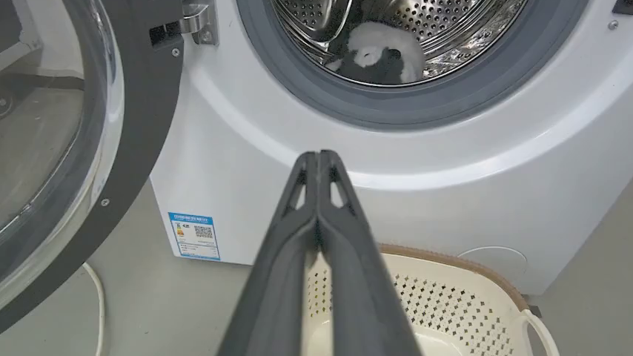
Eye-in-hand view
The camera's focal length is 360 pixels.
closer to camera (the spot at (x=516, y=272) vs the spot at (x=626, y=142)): The spot at (x=626, y=142)
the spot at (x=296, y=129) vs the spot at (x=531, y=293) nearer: The spot at (x=296, y=129)
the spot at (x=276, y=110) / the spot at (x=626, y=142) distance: 39.7 centimeters
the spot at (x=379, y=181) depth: 47.2 centimeters
